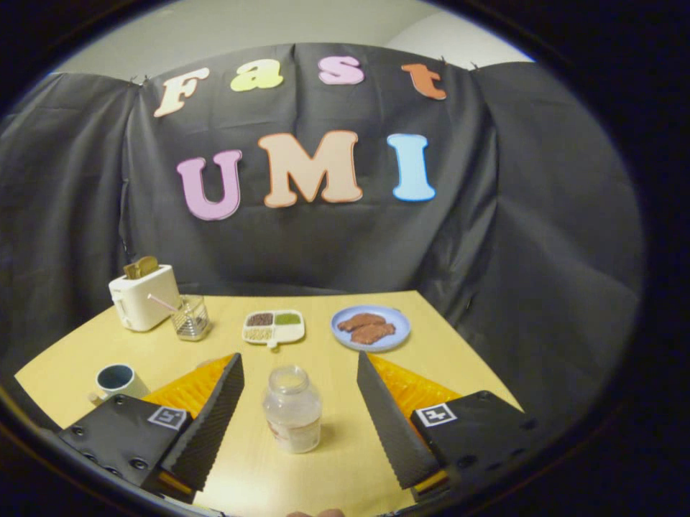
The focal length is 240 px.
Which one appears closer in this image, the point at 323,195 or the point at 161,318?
the point at 161,318

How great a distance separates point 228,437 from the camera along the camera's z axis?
213 millimetres

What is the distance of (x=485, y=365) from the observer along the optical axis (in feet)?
1.238

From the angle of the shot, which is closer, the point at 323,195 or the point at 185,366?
the point at 185,366

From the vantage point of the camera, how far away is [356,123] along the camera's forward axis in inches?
28.80

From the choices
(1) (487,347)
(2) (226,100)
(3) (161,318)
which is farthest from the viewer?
(1) (487,347)

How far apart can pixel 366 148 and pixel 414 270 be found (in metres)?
0.529

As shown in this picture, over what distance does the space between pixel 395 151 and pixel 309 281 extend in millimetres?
652

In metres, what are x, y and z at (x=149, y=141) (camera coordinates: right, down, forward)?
(-0.869, -0.662, 0.676)

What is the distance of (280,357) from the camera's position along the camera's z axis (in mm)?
428

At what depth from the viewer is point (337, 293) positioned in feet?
2.919

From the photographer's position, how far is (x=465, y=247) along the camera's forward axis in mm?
838

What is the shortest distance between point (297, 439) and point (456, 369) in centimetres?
34.6

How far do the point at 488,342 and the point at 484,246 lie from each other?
0.453m

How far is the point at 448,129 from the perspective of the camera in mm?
744

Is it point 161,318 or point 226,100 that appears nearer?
point 161,318

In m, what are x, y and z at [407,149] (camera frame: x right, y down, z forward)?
(0.247, -0.455, 0.766)

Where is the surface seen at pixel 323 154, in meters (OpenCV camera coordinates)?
(-0.061, -0.419, 0.757)

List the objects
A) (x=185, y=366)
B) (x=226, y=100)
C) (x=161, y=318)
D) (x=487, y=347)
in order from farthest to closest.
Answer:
1. (x=487, y=347)
2. (x=226, y=100)
3. (x=161, y=318)
4. (x=185, y=366)

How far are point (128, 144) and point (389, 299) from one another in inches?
57.05

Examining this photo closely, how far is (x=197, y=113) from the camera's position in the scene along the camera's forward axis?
666mm

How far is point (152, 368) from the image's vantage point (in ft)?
1.071

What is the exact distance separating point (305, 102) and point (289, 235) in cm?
60.6
